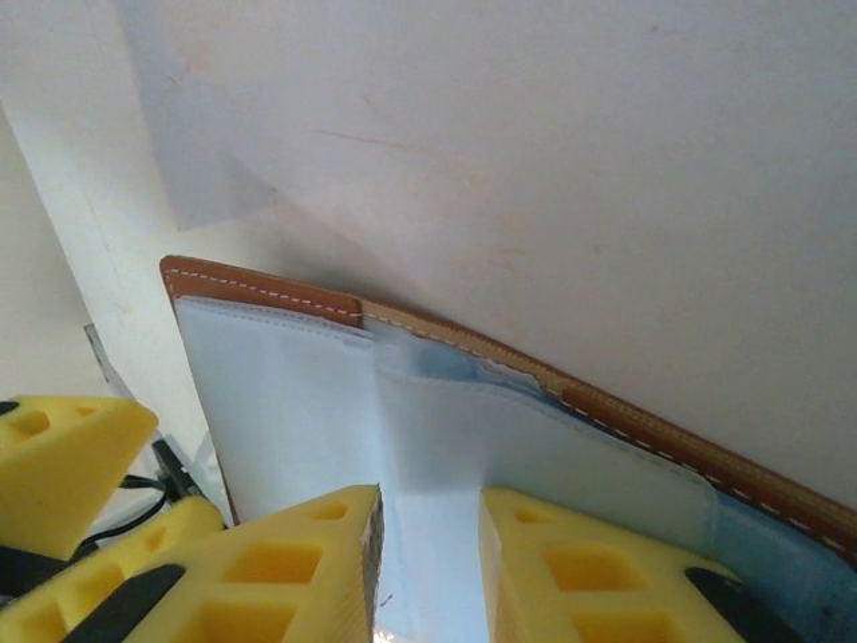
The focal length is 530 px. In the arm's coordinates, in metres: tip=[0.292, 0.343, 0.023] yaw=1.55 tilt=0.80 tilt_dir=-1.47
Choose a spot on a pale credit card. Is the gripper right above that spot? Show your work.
Pale credit card: at (431, 457)
Where the gripper would land: (447, 498)
Offset right in the picture ≈ -0.004 m
Offset up in the picture ≈ 0.008 m
Picture right, in the arm's axes = (cos(yaw), sin(yaw)) = (cos(1.55), sin(1.55)) = (0.021, 1.000)
Picture up, in the arm's axes = (-sin(yaw), cos(yaw)) = (-1.000, 0.021)
Move = offset right × picture right + offset up × picture up = -0.004 × (0.021, 1.000) + 0.008 × (-1.000, 0.021) = (-0.008, -0.004) m
Target = tip + move = (0.292, 0.343) + (-0.008, -0.004) = (0.284, 0.339) m
Distance to move = √((-0.008)² + (-0.004)²) = 0.009 m
Lined up (within 0.02 m)? 0.009 < 0.02, so yes
